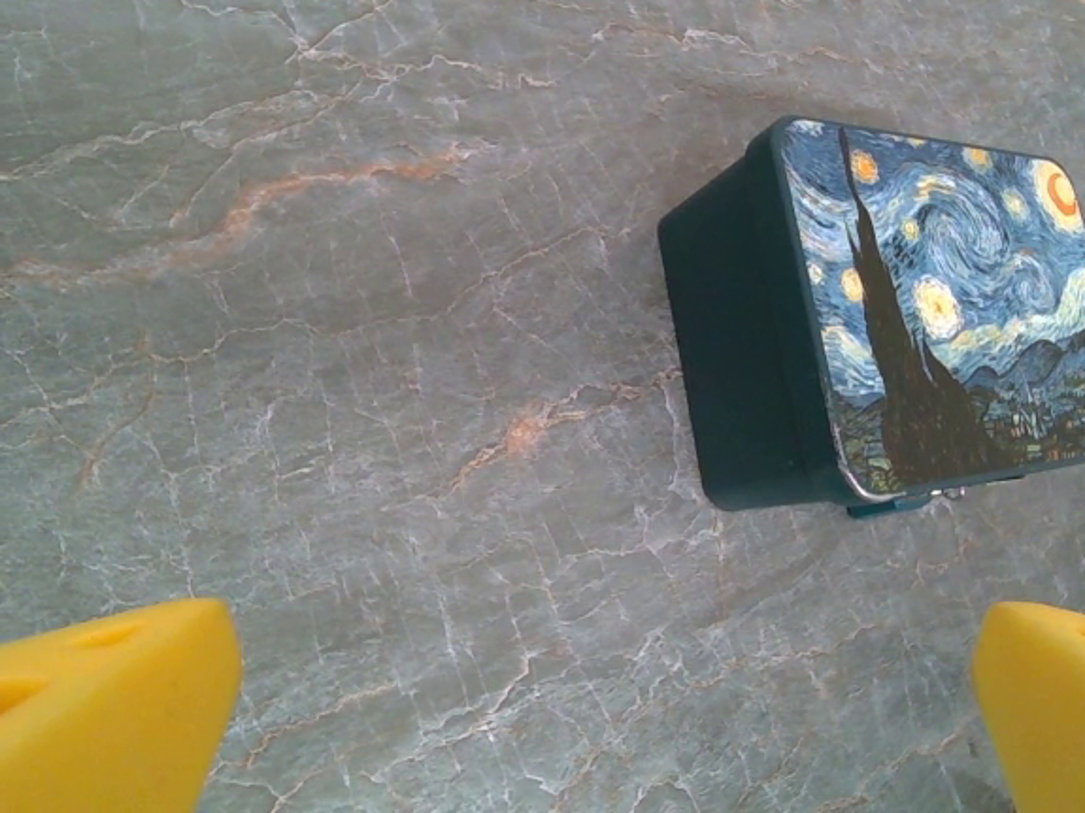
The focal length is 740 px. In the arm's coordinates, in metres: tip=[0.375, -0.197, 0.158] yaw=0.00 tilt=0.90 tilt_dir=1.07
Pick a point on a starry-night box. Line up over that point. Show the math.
Starry-night box: at (963, 312)
Where the gripper would land: (356, 616)
Gap right in the picture ≈ 0.184 m
Gap up in the picture ≈ 0.099 m
Picture right, in the arm's axes = (cos(yaw), sin(yaw)) = (cos(0.00), sin(0.00)) = (1.000, 0.000)
Picture up, in the arm's axes = (-sin(yaw), cos(yaw)) = (0.000, 1.000)
Move = gap right × picture right + gap up × picture up = 0.184 × (1.000, 0.000) + 0.099 × (0.000, 1.000) = (0.184, 0.099) m
New position = tip + move = (0.375, -0.197) + (0.184, 0.099) = (0.559, -0.098) m
Distance to move = √(0.184² + 0.099²) = 0.209 m
Lined up already (within 0.02 m)? 0.209 ≥ 0.02, so no
